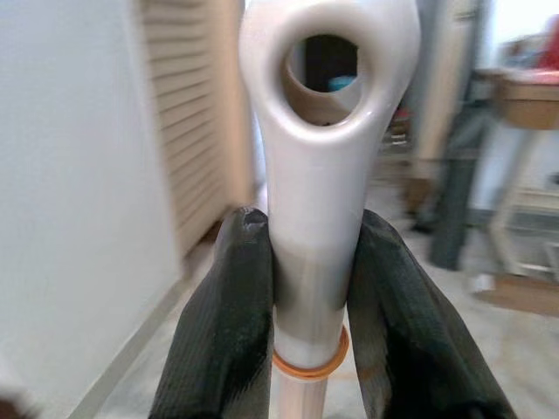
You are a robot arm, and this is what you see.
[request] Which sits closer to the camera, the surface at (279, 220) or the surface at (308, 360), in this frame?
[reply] The surface at (279, 220).
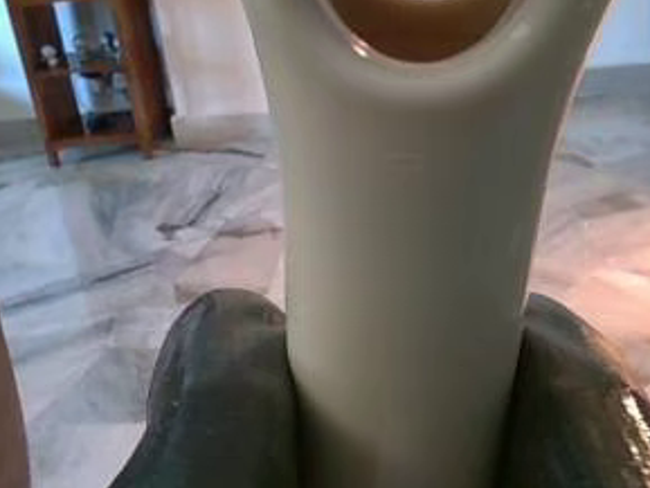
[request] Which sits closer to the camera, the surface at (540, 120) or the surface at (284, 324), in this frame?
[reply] The surface at (540, 120).
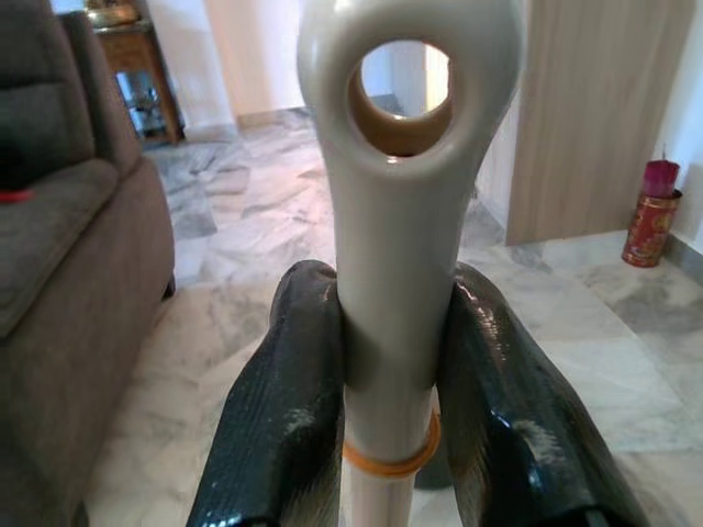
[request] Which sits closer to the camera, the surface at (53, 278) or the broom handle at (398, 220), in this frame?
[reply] The broom handle at (398, 220).
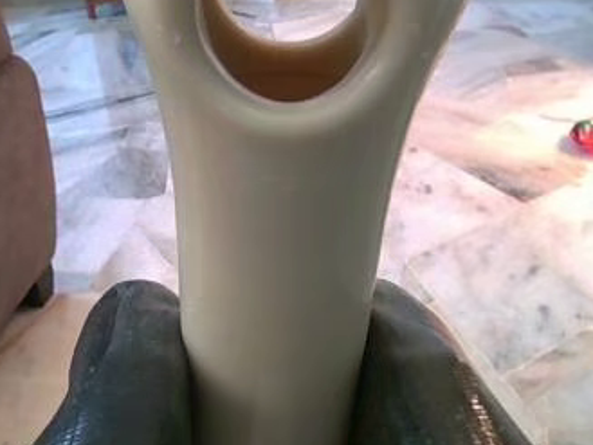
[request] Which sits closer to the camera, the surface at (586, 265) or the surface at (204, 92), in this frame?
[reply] The surface at (204, 92).
